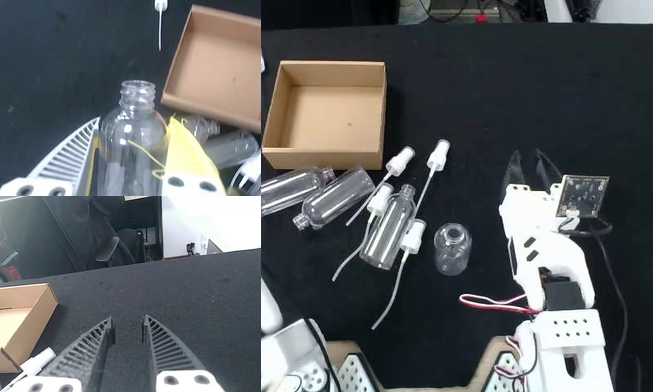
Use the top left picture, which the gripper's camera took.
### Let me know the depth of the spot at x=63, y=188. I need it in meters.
approximately 0.072 meters

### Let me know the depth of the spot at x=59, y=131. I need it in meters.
approximately 0.326 meters

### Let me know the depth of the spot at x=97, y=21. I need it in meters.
approximately 0.368 meters

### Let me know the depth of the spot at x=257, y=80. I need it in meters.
approximately 0.297 meters

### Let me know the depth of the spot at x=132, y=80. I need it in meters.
approximately 0.329 meters

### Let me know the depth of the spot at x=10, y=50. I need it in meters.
approximately 0.383 meters

